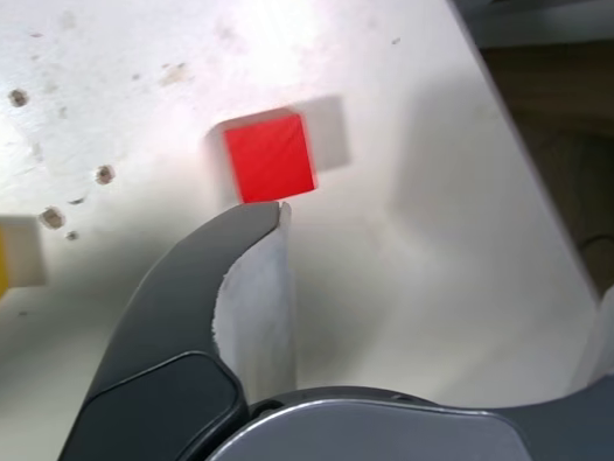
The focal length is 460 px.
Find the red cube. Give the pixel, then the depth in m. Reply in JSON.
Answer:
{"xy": [269, 156], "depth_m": 0.230}

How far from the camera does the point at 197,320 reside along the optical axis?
7.9cm

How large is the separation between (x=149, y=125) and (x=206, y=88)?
3.6cm

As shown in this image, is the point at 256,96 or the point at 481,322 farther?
the point at 481,322

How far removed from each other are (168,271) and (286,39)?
7.53 inches

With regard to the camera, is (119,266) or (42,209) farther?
(119,266)

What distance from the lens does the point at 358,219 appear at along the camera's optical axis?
0.293 meters

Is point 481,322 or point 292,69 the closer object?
point 292,69

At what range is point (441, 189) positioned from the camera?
29.9 centimetres

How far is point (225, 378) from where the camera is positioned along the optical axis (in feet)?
0.224

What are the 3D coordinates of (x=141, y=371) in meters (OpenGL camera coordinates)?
(-0.026, -0.023, -0.070)

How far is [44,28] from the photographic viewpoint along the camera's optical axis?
22.0 centimetres

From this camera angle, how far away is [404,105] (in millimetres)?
275

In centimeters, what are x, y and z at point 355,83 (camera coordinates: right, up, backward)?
(2.7, 8.3, -26.4)

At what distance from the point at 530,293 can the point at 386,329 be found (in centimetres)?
11.3

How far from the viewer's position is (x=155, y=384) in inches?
2.68

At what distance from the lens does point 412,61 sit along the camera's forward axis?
26.7 cm

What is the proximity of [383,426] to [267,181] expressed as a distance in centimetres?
18.7
